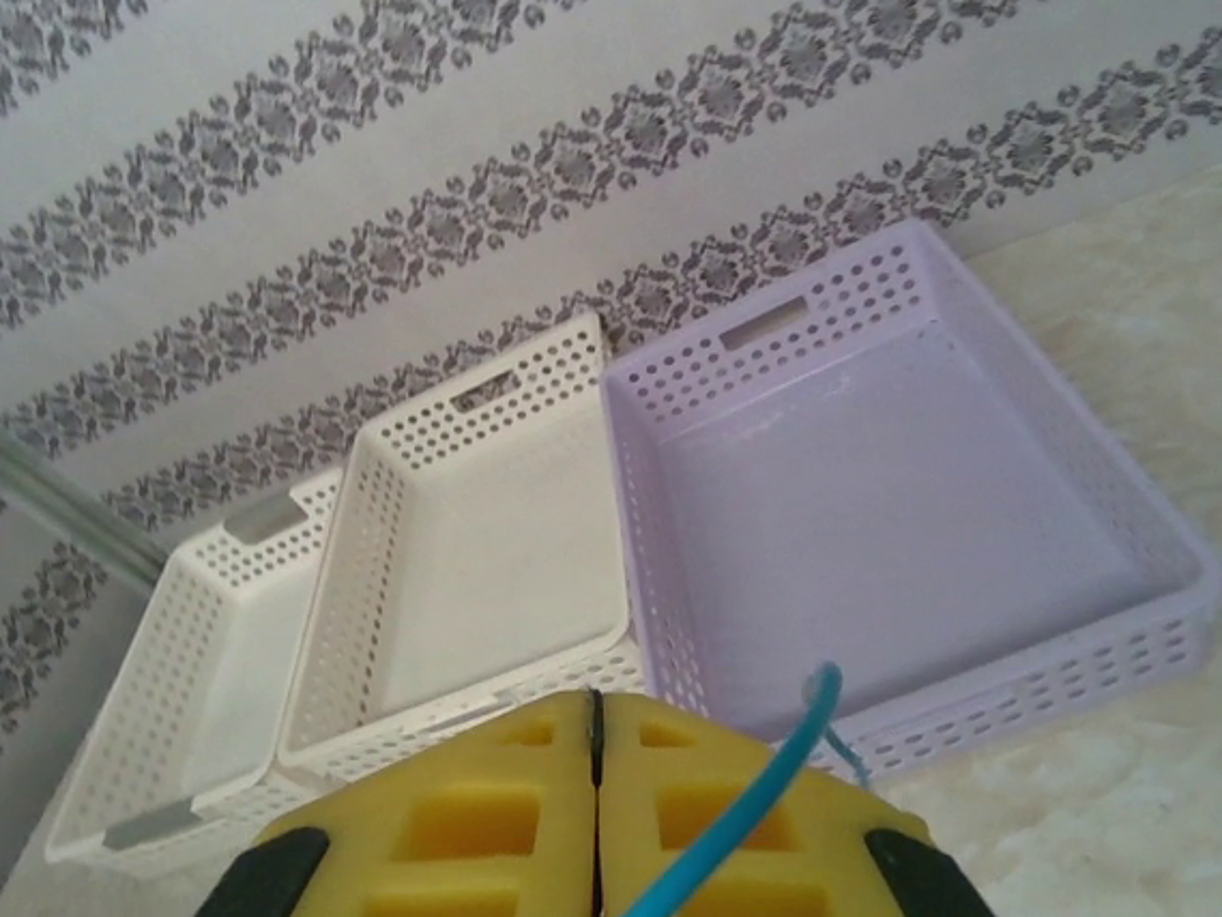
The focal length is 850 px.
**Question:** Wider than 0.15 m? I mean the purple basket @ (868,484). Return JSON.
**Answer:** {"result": true}

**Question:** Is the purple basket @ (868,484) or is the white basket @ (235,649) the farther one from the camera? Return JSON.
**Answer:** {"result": "white basket"}

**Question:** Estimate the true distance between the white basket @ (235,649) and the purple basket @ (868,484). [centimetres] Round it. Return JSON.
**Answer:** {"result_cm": 59}

